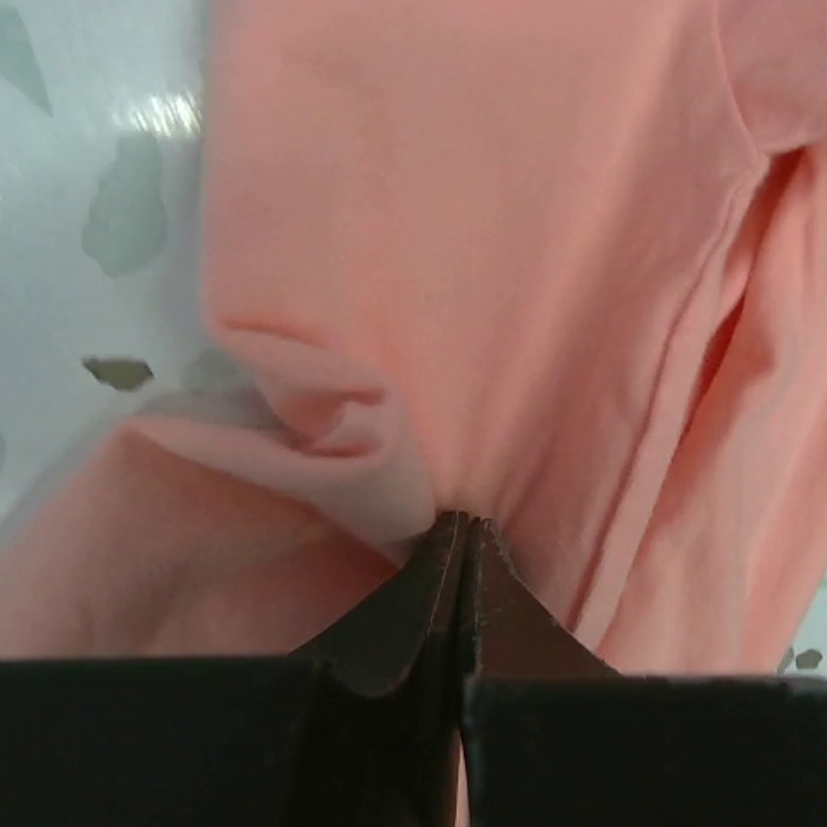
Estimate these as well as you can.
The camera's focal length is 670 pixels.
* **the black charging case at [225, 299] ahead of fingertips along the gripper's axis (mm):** not in view
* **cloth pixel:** [512, 257]
